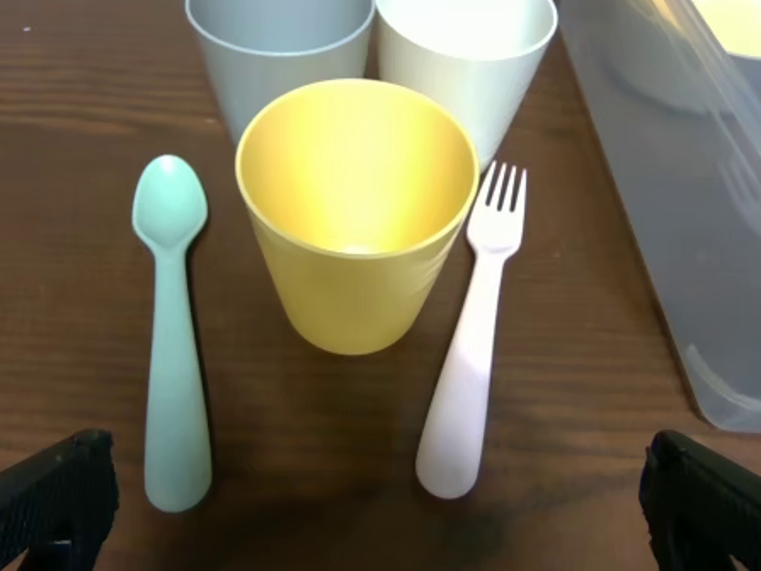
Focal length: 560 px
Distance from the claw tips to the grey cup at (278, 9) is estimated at 0.221 m.
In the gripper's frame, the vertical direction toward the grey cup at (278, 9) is up.
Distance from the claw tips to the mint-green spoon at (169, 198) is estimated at 0.191 m.
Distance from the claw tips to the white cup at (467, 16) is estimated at 0.227 m.
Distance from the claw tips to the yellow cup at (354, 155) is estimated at 0.135 m.
